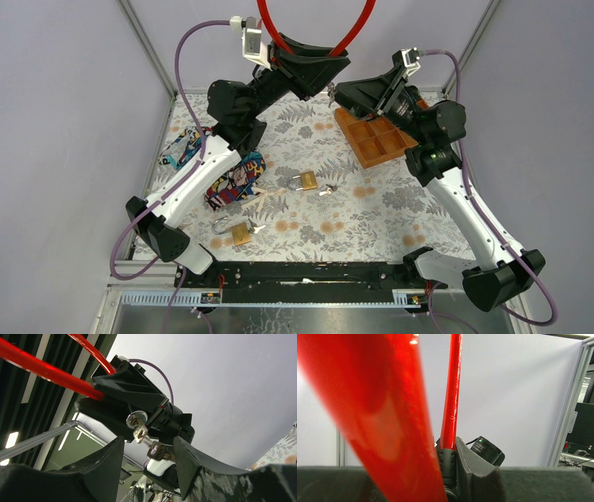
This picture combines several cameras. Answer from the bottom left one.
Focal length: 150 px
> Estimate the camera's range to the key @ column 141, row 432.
Approx. 15.0 cm.
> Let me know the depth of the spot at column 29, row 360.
Approx. 10.7 cm.
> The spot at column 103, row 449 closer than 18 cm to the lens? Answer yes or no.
Yes.
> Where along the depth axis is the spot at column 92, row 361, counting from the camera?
Approx. 254.5 cm.
